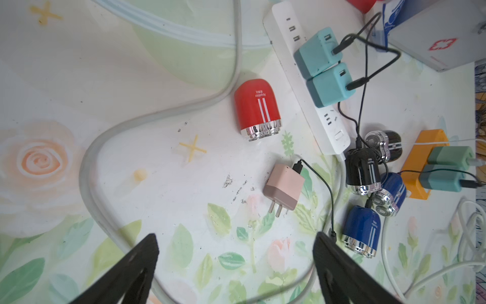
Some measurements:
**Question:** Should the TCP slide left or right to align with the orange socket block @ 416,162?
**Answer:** Right

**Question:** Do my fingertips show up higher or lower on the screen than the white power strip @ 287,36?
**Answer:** Lower

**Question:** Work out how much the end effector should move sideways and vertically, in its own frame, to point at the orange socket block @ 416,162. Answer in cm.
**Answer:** 36.7cm to the right, 9.6cm down

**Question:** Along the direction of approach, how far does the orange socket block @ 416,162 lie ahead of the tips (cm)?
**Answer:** Roughly 23.7cm

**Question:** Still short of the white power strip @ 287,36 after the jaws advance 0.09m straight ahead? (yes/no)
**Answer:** Yes

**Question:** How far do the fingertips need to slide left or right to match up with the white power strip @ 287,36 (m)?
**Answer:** 0.071m to the right

